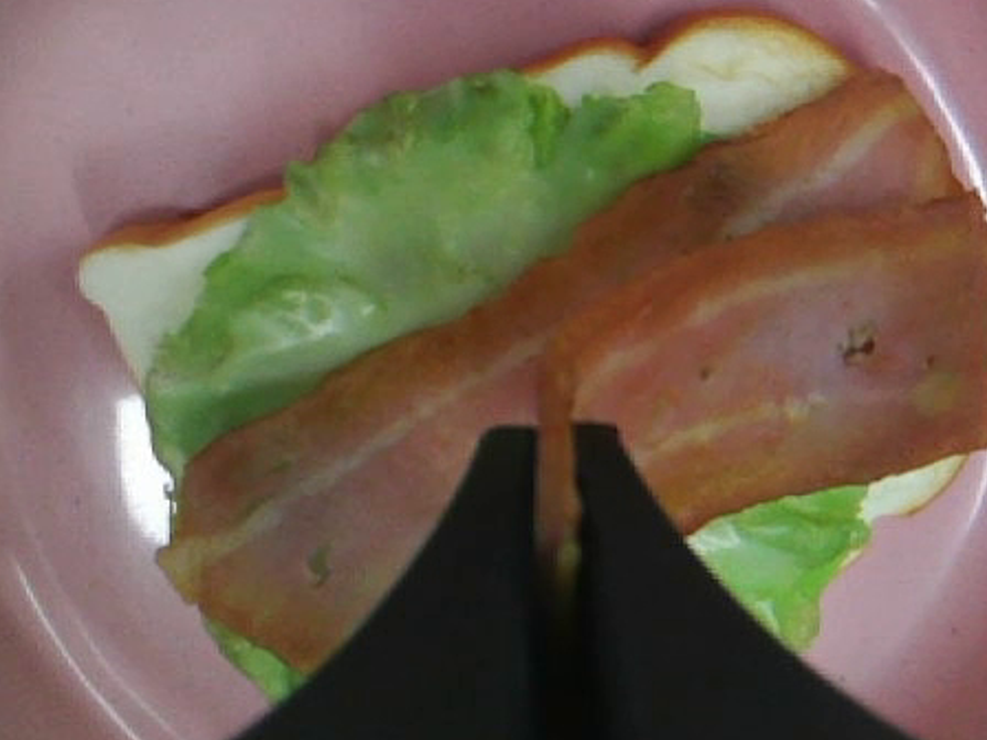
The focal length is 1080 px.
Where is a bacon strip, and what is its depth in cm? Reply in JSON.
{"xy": [309, 507], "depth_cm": 15.9}
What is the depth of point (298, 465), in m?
0.158
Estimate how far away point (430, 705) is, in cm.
6.8
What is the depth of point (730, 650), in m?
0.075
